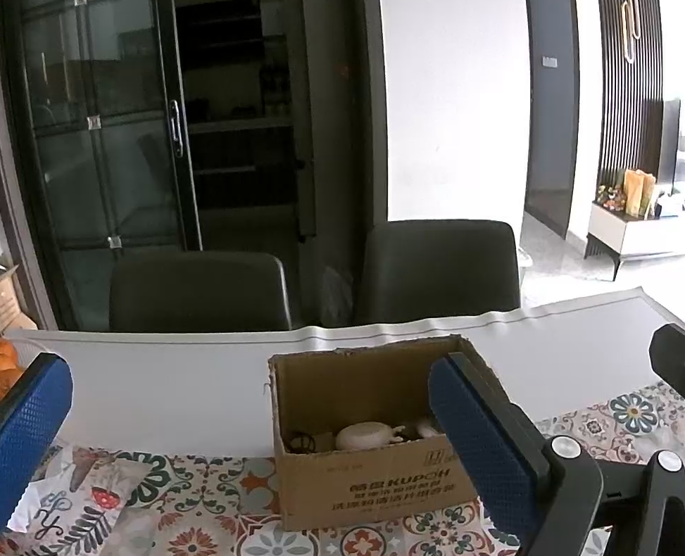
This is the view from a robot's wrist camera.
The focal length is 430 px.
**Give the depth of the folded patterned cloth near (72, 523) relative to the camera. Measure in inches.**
13.2in

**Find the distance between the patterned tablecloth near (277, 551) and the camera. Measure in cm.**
40.0cm

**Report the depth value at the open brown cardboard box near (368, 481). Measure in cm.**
39.1cm

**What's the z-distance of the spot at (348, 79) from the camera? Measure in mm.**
1556mm

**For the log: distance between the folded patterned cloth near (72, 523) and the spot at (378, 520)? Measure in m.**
0.330m

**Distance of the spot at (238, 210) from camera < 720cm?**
Yes

